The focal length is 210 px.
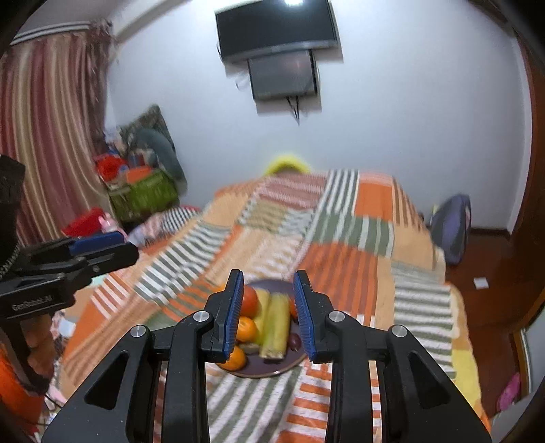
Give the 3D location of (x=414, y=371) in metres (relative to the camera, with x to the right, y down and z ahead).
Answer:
(0.053, 0.052, 0.047)

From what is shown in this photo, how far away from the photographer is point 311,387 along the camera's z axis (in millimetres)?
210

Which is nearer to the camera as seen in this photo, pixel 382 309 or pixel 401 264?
pixel 382 309

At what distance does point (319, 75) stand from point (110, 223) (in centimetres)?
140.7

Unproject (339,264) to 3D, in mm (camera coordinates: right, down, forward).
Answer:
(153, 81, 419)

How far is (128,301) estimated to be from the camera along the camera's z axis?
1.248 feet

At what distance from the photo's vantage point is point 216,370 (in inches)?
9.83

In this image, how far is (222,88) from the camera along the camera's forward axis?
3.877 feet

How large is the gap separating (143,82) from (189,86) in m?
0.54

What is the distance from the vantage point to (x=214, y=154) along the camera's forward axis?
147.0 cm

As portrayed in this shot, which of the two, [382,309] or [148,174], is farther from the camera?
[148,174]

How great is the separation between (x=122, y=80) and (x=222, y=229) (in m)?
1.98

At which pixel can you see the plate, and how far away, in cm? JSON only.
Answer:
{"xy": [258, 371], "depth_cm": 23.9}

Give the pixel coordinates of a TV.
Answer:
(278, 27)

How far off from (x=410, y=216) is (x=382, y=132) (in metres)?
0.83

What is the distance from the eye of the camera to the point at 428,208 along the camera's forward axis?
118.3 cm

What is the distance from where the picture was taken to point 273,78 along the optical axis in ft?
3.31

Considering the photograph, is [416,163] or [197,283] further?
[416,163]

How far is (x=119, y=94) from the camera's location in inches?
53.20

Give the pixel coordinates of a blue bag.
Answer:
(453,228)
